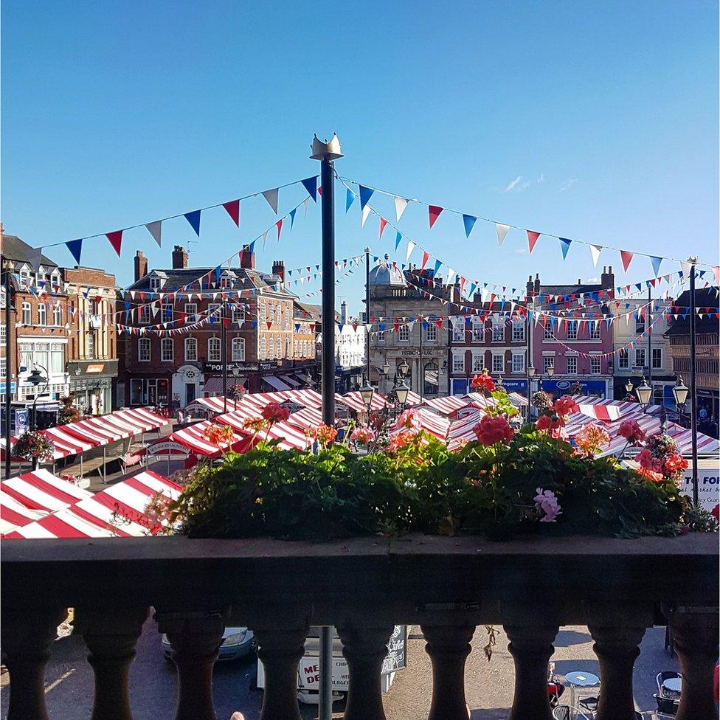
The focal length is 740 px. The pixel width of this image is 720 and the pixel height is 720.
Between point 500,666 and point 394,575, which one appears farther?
point 500,666

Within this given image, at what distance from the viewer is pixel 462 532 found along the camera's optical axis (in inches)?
97.8

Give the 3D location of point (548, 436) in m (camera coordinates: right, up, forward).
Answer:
(0.73, -0.30, 2.89)

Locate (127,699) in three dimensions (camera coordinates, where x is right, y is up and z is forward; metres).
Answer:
(-0.75, -1.10, 2.40)

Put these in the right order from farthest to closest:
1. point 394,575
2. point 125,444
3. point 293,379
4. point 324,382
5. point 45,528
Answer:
point 293,379, point 125,444, point 45,528, point 324,382, point 394,575

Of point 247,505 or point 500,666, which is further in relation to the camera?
point 500,666

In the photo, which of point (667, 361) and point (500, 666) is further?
point (667, 361)

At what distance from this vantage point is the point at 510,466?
2.58 metres

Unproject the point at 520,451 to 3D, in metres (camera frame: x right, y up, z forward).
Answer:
(0.57, -0.33, 2.63)

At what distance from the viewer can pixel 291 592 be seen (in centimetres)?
227

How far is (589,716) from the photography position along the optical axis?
281 inches

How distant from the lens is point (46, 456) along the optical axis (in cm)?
1930

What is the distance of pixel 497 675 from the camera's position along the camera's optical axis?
666 cm

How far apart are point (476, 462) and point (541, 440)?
0.29 m

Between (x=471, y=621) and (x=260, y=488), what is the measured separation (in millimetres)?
826

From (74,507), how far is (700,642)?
983 cm

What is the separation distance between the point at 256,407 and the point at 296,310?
37213mm

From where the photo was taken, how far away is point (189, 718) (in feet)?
7.77

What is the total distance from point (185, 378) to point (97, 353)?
6.77 metres

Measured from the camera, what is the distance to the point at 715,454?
18.9 meters

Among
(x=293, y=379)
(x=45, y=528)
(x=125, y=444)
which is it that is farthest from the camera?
(x=293, y=379)

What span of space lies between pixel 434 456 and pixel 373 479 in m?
0.45

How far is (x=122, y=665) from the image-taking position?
2.37 metres
